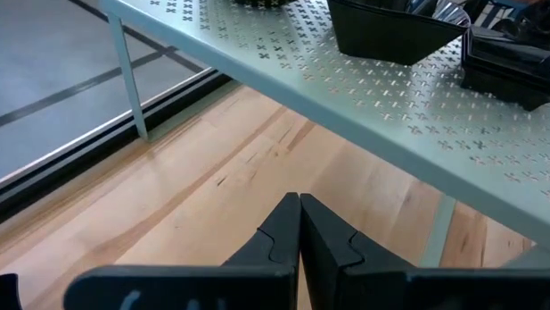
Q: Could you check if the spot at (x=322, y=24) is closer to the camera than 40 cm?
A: Yep
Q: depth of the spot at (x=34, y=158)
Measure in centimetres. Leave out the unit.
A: 130.5
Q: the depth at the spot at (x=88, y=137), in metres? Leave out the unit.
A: 0.294
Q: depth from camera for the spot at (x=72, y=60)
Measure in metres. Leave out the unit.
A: 1.850
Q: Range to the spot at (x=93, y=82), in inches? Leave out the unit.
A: 67.8
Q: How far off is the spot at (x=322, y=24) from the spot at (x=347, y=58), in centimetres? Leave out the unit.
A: 5.6
